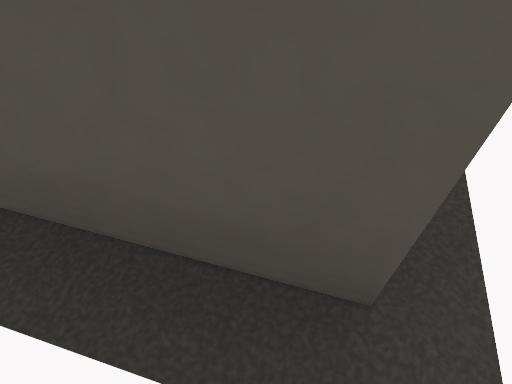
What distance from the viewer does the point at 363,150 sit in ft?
4.065

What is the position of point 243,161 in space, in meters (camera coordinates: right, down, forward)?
(-0.059, -0.144, 1.484)

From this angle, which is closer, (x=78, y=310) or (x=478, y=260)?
(x=78, y=310)

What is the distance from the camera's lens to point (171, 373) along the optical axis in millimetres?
1979

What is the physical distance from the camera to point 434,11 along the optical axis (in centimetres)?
83.6

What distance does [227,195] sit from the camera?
1.724m

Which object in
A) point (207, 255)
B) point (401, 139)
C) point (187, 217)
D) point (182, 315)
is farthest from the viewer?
point (207, 255)

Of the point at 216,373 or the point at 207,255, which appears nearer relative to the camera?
the point at 216,373

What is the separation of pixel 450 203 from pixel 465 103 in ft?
6.963

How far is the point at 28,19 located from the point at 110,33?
36.2cm

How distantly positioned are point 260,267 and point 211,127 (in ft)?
4.038

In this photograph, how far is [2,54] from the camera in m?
1.413

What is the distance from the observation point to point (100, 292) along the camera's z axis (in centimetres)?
233.1

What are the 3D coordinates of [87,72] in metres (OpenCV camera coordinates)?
(-0.720, -0.511, 1.348)

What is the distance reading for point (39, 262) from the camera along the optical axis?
98.54 inches

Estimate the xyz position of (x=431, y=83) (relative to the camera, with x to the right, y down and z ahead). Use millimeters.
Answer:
(543, -336, 976)

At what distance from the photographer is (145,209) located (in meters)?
2.110

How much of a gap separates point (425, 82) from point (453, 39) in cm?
13.6

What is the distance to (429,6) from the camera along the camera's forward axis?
32.73 inches

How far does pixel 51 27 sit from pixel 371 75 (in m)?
1.215

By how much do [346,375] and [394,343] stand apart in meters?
0.391

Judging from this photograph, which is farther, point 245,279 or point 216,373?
point 245,279

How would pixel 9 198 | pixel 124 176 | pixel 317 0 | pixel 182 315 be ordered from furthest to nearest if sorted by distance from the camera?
pixel 9 198 → pixel 182 315 → pixel 124 176 → pixel 317 0
